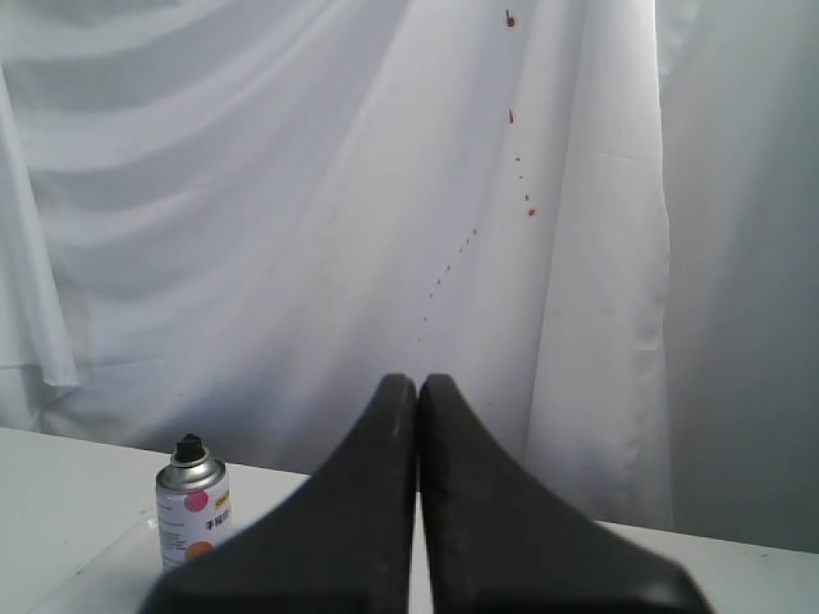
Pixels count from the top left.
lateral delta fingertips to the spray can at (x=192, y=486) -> 17.1 centimeters to the left
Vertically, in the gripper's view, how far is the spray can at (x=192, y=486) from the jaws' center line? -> 26.0 centimeters down
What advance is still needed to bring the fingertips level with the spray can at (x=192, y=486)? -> 32.1 centimeters
